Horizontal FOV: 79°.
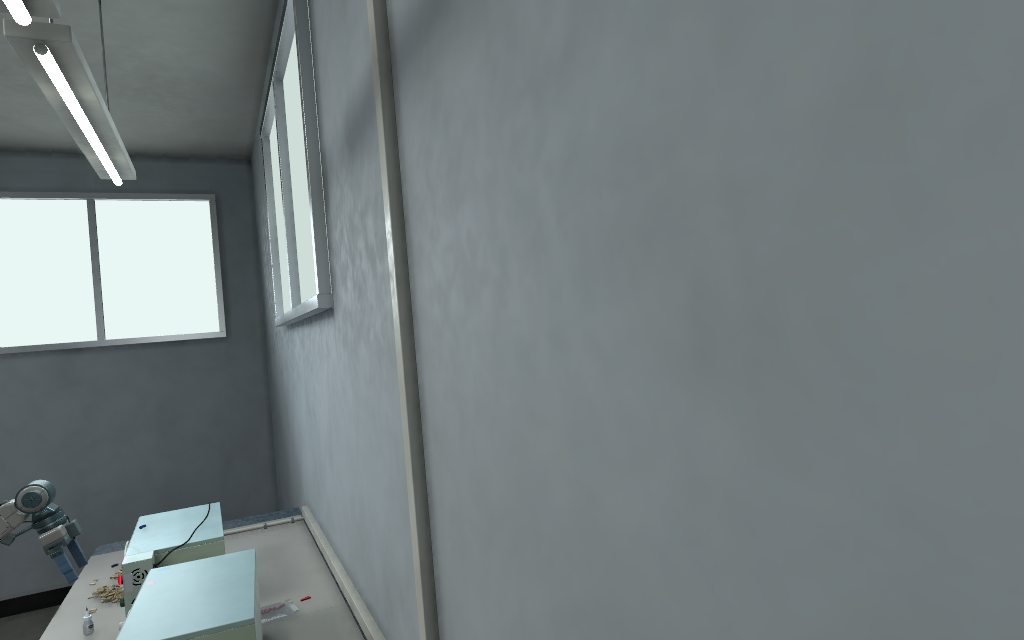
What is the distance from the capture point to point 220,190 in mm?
4302

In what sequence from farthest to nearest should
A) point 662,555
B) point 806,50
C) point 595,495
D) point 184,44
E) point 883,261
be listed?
1. point 184,44
2. point 595,495
3. point 662,555
4. point 806,50
5. point 883,261

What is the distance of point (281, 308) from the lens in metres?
3.051

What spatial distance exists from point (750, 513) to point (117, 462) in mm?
4522

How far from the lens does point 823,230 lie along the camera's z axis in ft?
1.149

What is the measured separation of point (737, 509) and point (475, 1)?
2.113 feet

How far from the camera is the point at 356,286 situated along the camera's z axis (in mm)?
1494

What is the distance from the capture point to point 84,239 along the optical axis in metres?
3.946

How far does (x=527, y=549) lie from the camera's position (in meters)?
0.733

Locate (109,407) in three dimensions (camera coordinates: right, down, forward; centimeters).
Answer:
(-257.3, 55.9, 396.4)

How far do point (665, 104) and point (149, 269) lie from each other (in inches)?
173.85

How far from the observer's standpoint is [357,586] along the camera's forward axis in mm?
1778

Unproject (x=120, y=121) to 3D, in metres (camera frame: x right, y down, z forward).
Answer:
(-2.202, -1.117, 3.489)

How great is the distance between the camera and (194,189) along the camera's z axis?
4.233 meters

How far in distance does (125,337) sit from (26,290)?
1.963ft

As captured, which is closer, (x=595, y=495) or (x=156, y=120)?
(x=595, y=495)

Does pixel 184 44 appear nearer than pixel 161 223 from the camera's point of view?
Yes

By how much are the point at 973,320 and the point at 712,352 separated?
16.9 centimetres

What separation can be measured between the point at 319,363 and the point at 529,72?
1.685 metres

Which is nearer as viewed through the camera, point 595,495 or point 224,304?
point 595,495

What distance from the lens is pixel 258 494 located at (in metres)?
4.314

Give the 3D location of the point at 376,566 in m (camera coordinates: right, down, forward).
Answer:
(-0.332, 0.604, 1.520)

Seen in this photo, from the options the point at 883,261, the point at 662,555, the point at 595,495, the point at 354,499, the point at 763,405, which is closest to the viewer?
the point at 883,261
